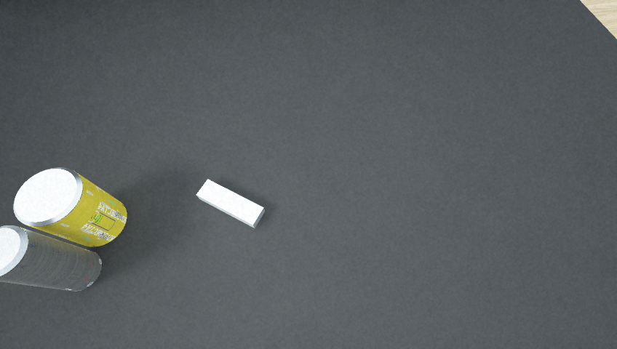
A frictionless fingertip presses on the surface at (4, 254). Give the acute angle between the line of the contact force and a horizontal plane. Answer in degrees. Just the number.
90

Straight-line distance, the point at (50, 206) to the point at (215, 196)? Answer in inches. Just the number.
7.4

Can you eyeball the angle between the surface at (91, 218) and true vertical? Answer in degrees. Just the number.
0

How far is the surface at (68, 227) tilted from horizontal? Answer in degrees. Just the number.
90

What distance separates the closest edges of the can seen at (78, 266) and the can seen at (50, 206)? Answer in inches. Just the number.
0.2

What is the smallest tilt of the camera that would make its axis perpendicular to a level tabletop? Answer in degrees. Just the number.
26

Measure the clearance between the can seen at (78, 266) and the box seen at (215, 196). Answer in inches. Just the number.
5.9

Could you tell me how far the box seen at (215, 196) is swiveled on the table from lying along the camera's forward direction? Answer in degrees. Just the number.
66

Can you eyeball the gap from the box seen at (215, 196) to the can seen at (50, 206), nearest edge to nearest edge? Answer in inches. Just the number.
4.1

